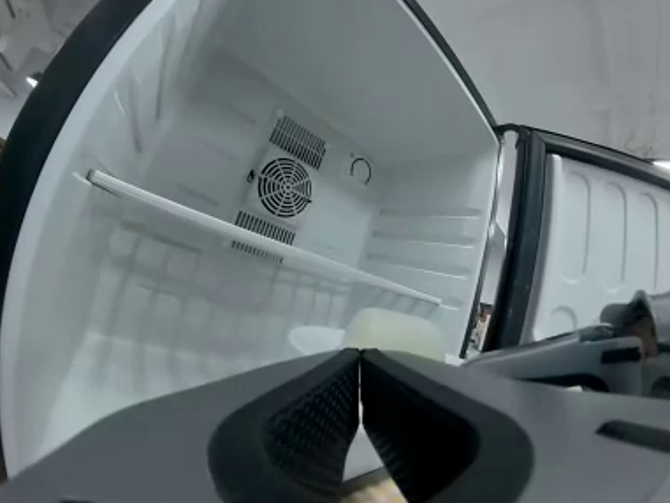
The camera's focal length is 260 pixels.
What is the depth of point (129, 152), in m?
0.169
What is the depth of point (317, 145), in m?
0.394
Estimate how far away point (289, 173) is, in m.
0.364
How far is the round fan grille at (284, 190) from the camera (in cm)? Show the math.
Actual span ≈ 8.1 cm
Edges: (284, 159), (284, 217)
Span in pixels = 217 - 159 = 58 px
Distance = focal length × actual span / span in pixels = 260 × 8.1 / 58 = 36.3 cm
